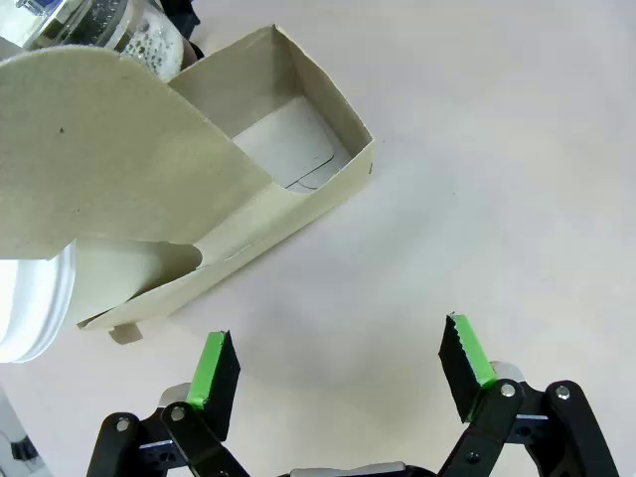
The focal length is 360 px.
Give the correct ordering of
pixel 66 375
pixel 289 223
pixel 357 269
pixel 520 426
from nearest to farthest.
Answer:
pixel 520 426 → pixel 289 223 → pixel 357 269 → pixel 66 375

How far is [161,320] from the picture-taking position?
0.255 m

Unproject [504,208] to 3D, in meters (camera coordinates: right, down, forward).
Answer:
(0.129, -0.025, 0.227)

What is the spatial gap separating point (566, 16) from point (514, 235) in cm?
22.5

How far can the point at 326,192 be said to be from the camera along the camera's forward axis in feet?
0.663

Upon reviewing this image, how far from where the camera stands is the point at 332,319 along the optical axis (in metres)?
0.238

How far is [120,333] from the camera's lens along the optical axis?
10.21 inches

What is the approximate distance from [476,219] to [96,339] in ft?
1.037

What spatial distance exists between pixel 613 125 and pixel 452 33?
157 mm

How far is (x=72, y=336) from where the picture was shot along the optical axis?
267 millimetres

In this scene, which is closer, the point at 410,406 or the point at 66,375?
the point at 410,406

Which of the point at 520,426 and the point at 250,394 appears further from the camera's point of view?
the point at 250,394

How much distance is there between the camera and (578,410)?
0.233ft

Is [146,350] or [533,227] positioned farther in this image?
[146,350]

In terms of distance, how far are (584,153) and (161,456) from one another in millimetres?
315

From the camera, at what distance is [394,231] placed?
0.775 ft

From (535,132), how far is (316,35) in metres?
0.185

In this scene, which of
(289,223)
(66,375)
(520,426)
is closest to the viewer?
(520,426)

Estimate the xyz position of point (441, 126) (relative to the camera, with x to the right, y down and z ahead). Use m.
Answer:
(0.088, -0.083, 0.236)

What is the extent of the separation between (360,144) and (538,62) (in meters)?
0.179

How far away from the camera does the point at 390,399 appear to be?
229 millimetres

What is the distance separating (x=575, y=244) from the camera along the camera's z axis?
21.7 centimetres

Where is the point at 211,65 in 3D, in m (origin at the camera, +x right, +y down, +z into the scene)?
(-0.057, -0.095, 0.171)
